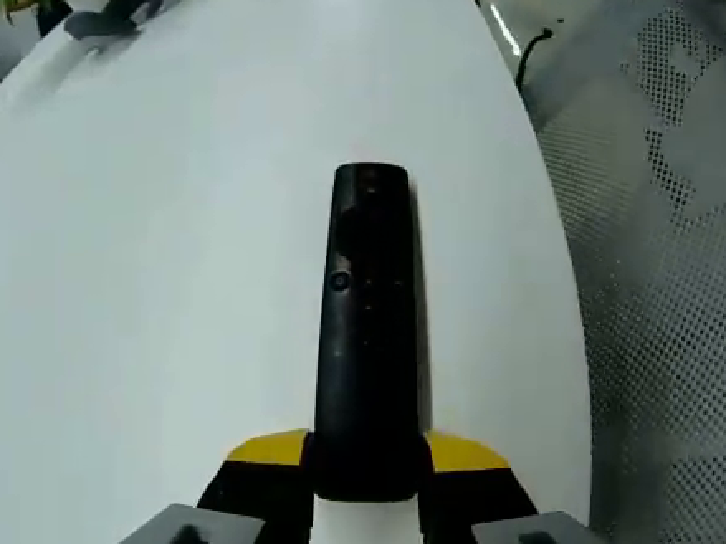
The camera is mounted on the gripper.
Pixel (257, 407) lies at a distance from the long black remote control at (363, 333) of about 6.2 centimetres.
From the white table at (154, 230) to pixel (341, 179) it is 11.8 centimetres.
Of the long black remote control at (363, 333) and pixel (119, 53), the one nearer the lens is the long black remote control at (363, 333).
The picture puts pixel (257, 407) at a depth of 14.1 centimetres.
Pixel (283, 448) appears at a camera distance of 8.9 centimetres.
